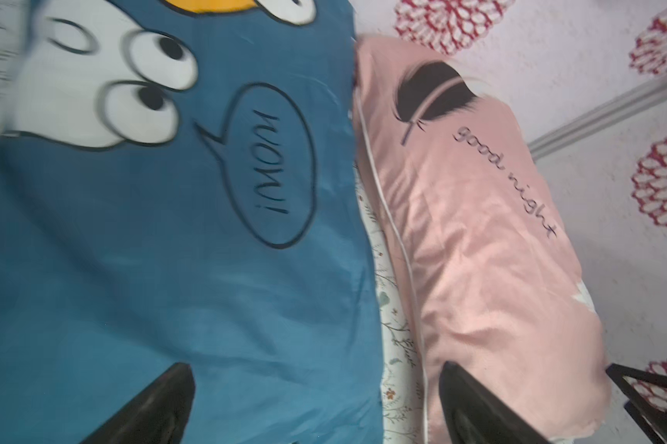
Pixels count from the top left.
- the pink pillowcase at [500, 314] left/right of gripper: right
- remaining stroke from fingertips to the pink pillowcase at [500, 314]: 0.164 meters
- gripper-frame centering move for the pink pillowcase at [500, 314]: 0.203 meters right and 0.130 meters down
